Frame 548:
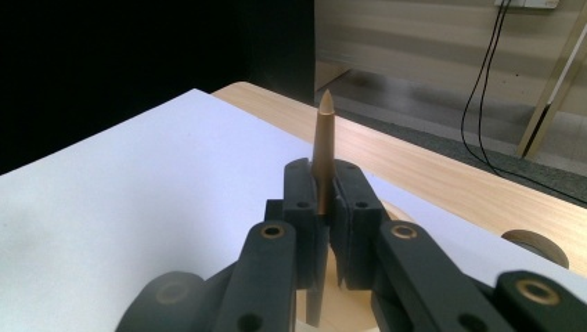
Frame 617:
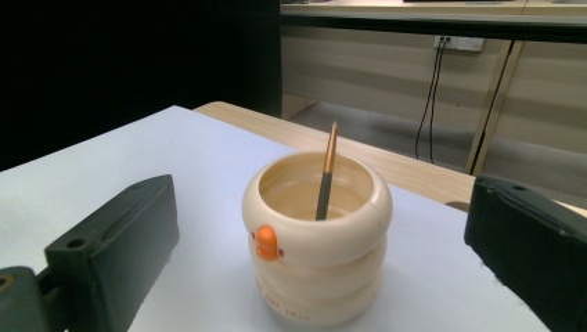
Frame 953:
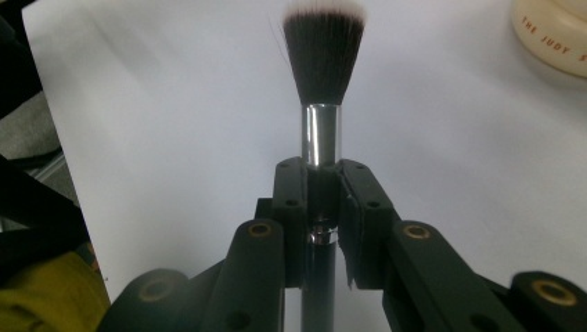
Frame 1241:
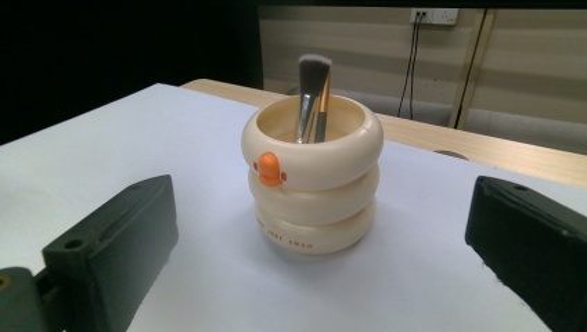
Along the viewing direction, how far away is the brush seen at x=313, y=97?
0.239 meters

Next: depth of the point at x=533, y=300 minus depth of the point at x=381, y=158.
-0.268 meters

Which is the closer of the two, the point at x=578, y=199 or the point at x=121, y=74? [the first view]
The point at x=121, y=74

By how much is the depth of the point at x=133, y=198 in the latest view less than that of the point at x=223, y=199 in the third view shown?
0.129 meters

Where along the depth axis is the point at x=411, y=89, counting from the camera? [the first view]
1.814 meters

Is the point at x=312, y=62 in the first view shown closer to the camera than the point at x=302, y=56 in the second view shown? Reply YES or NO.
YES

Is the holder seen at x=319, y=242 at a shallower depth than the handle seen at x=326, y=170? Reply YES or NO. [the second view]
YES

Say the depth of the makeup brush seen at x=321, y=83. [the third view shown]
0.085 meters

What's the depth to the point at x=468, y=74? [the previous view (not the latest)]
0.191 meters

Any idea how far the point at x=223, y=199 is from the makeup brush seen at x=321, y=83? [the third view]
0.136 meters

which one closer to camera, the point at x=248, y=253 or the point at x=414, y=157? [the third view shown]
The point at x=248, y=253

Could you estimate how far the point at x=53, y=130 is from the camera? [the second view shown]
0.759 meters

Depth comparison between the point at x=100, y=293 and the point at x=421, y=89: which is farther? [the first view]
The point at x=421, y=89

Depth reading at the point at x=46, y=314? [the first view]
0.248 meters

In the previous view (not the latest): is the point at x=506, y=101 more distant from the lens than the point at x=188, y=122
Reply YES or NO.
NO

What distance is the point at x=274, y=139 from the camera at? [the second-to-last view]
0.210 meters

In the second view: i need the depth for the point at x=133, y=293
0.069 meters

